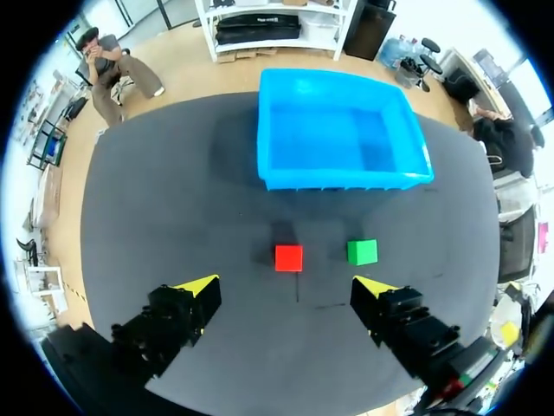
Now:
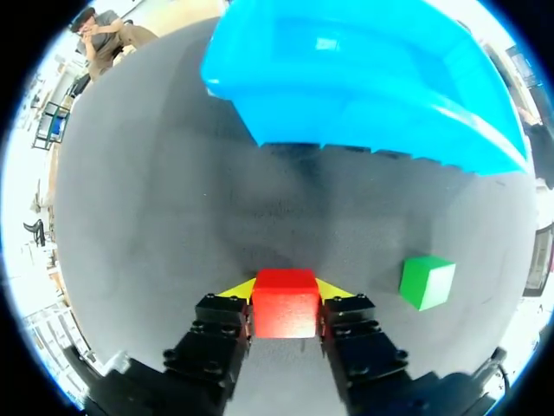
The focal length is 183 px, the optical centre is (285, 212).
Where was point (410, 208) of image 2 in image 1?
[346, 215]
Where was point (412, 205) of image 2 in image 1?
[347, 213]
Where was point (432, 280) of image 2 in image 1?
[359, 250]
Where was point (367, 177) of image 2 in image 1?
[320, 201]
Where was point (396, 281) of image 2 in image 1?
[344, 254]
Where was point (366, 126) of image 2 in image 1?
[313, 181]
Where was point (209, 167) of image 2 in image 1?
[243, 201]
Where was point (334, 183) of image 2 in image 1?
[303, 206]
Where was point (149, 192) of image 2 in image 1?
[205, 213]
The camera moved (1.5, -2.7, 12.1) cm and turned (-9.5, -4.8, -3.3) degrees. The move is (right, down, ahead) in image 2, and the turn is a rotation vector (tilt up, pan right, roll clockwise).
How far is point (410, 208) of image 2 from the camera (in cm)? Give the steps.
Same point in image 1: (346, 215)
Lens distortion: too large to triangulate
Depth: about 10.4 cm
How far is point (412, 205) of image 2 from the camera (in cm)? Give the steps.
Same point in image 1: (347, 213)
Lens distortion: too large to triangulate
Depth: about 10.4 cm
